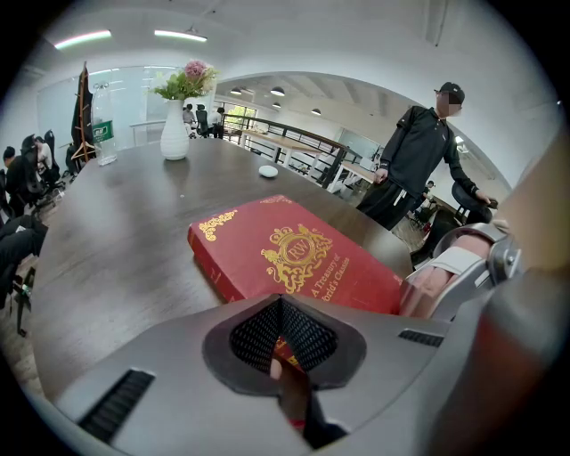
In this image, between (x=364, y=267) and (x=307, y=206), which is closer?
(x=364, y=267)

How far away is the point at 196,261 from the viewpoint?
0.16 m

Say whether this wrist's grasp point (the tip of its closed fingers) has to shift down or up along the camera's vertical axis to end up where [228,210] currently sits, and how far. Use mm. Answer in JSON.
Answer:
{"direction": "up", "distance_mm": 76}

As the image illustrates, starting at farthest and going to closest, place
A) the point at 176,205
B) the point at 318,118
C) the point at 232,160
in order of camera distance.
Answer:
the point at 318,118
the point at 232,160
the point at 176,205

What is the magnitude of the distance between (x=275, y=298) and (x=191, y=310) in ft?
0.31

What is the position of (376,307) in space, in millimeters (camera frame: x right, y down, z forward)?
(109, 92, 122)

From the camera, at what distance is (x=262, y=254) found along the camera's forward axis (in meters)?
0.14

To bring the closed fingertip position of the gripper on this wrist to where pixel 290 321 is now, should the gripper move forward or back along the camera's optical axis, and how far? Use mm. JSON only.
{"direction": "back", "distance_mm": 25}

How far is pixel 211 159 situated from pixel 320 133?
4.97 metres

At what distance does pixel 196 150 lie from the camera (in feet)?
1.59

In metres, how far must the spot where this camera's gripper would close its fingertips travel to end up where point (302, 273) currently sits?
0.03

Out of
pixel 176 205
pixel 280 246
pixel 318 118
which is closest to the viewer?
pixel 280 246

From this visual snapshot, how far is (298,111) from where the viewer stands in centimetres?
402.7

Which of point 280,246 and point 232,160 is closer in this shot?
point 280,246

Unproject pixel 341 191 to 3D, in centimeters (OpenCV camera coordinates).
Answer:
(142.5, -88.5, 299.3)

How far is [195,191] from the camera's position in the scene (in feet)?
0.87

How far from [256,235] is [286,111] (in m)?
6.05

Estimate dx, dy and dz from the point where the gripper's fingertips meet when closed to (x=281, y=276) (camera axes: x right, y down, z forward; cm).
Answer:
(-0.8, -0.5, 1.8)

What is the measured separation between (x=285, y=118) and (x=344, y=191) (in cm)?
380.6

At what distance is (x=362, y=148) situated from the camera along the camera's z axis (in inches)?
143.14

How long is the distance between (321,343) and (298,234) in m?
0.14

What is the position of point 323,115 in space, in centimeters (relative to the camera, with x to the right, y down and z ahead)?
(146.9, -396.8, 378.5)

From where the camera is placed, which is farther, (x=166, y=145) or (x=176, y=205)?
(x=166, y=145)

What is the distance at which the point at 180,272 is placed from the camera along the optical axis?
0.14 meters

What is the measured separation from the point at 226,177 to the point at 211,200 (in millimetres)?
132

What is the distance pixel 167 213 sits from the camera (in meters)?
0.20

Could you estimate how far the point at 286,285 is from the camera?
12.2 cm
